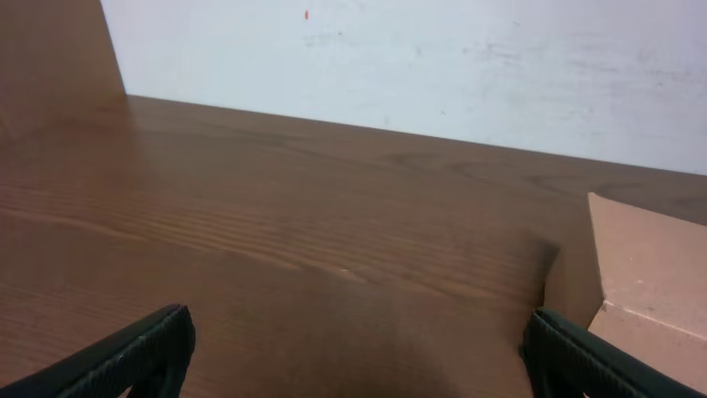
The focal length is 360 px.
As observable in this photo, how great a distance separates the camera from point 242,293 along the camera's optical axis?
309 mm

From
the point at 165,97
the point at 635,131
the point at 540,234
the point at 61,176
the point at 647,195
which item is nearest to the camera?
the point at 540,234

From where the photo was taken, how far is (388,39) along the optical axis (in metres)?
0.539

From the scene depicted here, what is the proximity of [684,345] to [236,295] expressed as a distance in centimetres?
29.4

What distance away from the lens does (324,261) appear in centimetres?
34.8

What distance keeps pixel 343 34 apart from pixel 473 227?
0.351 metres

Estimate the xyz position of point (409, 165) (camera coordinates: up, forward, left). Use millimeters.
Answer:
(49, 520, -77)

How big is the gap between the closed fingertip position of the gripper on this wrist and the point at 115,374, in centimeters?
5.3

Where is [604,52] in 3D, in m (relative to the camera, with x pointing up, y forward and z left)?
(0.206, 0.499, -0.350)

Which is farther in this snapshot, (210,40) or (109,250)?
(210,40)

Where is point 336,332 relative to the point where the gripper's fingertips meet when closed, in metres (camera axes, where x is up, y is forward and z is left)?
(-0.071, 0.188, 0.015)

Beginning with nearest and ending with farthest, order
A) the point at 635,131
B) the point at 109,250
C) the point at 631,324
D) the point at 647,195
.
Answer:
the point at 631,324 → the point at 109,250 → the point at 647,195 → the point at 635,131

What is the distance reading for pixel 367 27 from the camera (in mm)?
535

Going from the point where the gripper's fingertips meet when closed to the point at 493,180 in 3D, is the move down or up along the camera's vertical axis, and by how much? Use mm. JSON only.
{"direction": "up", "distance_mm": 59}

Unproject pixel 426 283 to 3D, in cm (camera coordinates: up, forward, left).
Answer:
(-7.8, 33.3, -6.6)

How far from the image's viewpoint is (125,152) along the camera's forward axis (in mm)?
495

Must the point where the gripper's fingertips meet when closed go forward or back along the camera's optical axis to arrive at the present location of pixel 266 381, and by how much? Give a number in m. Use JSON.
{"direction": "forward", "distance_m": 0.151}

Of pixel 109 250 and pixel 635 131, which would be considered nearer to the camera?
pixel 109 250

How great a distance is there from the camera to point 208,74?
0.621 metres

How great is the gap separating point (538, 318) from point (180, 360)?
3.60 inches

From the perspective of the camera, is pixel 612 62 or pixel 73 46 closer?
pixel 612 62

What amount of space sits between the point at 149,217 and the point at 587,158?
2.076ft

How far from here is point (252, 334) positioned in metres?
0.276

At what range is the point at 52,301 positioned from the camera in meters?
0.288

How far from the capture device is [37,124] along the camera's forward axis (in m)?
0.525

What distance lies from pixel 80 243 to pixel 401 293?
311 mm

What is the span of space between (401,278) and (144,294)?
0.735 feet
